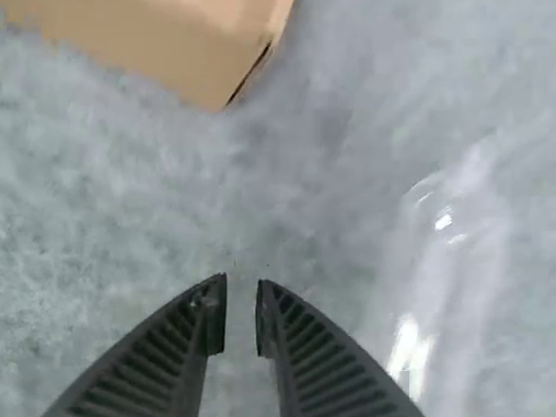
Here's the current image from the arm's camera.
Estimate depth: the spot at <188, 335>. I need it in cm. Roughly is fine. Reply in plain English.
About 11 centimeters from the camera.
For my depth test, please say which of the spot at <45, 380> and the spot at <220, 250> is the farther object. Reply in plain English.
The spot at <220, 250> is further away.
What is the distance between the camera and the spot at <514, 61> (cm)? Roughly is fine. Reply in plain English.
About 23 centimeters from the camera.
Q: distance between the spot at <305, 276> and the spot at <514, 61> (cm)? Roughly is fine. Reply in plain English.
Roughly 15 centimeters in a straight line.
